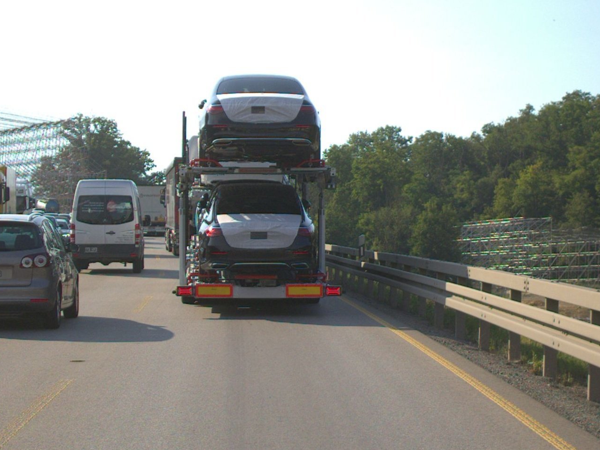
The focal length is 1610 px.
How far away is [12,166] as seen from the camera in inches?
3009

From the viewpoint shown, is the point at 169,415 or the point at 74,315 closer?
the point at 169,415

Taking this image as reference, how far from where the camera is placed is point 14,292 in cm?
2063

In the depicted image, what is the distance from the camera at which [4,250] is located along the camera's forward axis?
67.9ft

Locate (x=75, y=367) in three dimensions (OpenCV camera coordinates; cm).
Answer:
(-223, 141, 1596)

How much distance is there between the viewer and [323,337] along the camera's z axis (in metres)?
19.9

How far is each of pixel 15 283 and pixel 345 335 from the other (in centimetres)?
429

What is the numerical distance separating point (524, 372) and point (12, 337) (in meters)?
7.05

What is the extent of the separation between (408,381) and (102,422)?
12.9ft

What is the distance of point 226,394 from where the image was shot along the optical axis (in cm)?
1344

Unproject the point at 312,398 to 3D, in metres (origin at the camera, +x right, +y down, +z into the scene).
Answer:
(0.10, 1.43, 13.33)

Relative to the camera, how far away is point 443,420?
12.0 metres

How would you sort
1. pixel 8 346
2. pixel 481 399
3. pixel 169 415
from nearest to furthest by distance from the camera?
pixel 169 415 → pixel 481 399 → pixel 8 346

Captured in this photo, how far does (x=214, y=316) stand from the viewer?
24.1m

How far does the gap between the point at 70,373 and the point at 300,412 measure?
149 inches

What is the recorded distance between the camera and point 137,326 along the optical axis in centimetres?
2200

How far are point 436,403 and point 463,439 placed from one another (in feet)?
6.89

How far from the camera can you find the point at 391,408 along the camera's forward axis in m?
12.7

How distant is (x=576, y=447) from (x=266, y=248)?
13.8 meters

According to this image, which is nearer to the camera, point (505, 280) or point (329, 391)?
point (329, 391)

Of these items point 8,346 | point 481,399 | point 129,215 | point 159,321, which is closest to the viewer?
point 481,399

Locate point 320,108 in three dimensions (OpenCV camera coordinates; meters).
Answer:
(0.30, -1.74, 24.21)

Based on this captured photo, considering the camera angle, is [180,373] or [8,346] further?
[8,346]
